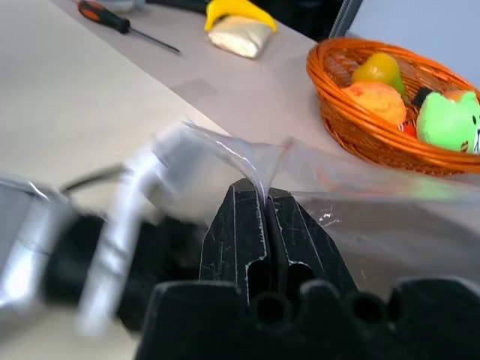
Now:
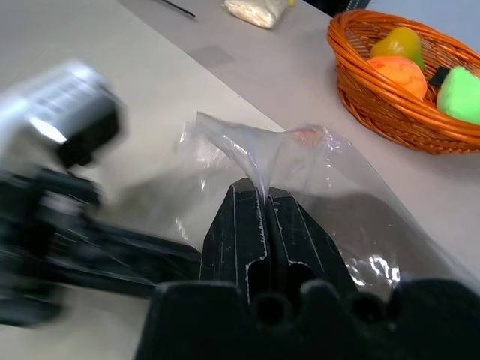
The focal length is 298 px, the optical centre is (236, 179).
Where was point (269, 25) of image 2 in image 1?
[252, 54]
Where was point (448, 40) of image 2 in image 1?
[426, 61]
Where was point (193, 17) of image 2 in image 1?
[178, 52]
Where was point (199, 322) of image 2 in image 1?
on the gripper
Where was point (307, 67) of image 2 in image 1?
[291, 94]
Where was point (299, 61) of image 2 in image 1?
[282, 89]
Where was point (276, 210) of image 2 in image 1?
on the gripper
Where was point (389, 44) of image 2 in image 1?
[369, 69]
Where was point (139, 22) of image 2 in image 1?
[125, 60]
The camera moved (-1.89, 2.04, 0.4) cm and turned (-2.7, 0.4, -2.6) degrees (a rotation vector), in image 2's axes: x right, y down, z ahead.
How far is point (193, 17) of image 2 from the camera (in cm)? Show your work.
Match in image 1: (178, 52)
Lens distortion: small
Without the rotation = (178, 52) rotated by (2.7, -0.4, 2.6) degrees = (181, 32)
Parallax in y = 32 − 17 = 15 px
Pixels from centre = 32 − 179 = -147 px
Depth = (focal length × move down − pixels from centre × move ahead) ÷ parallax = (298 × 2.04 − (-147) × 0.4) ÷ 15 = (607.92 − (-58.8)) ÷ 15 = 666.72 ÷ 15 = 44.4 cm
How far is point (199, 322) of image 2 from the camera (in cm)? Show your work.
Match in image 1: it moves with the camera, so can't triangulate
Estimated depth ≈ 5.2 cm
